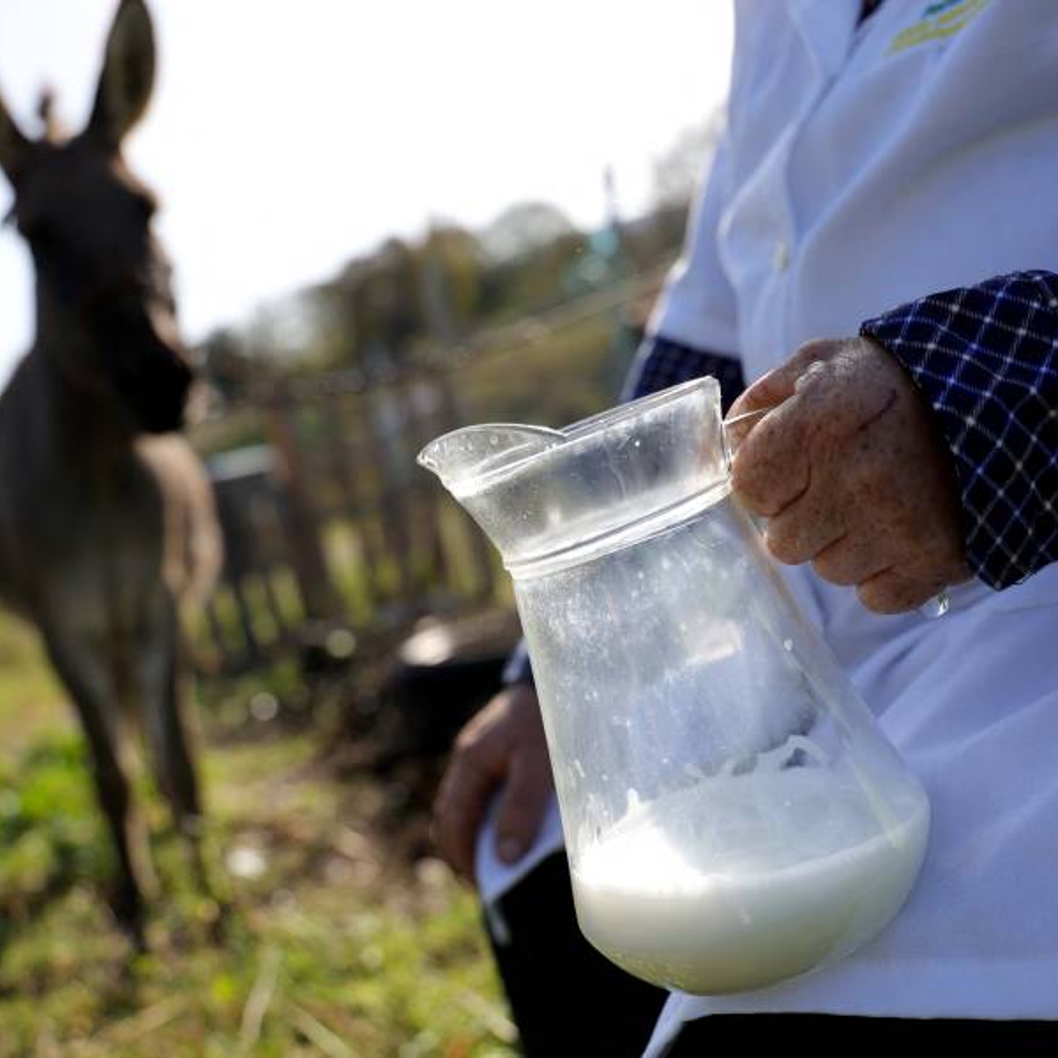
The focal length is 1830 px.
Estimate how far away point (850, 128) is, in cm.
86.0
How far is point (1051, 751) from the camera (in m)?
0.71
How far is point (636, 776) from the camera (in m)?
0.69
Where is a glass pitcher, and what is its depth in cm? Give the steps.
Pixel: (689, 702)
Edge pixels: (562, 431), (806, 967)
Size in the image = √((806 - 562)² + (967 - 431)²) = 589 px
Physical size ≈ 22.0 cm
Distance = focal length · physical size / size in the image = 1830 · 22.0 / 589 = 68.4 cm
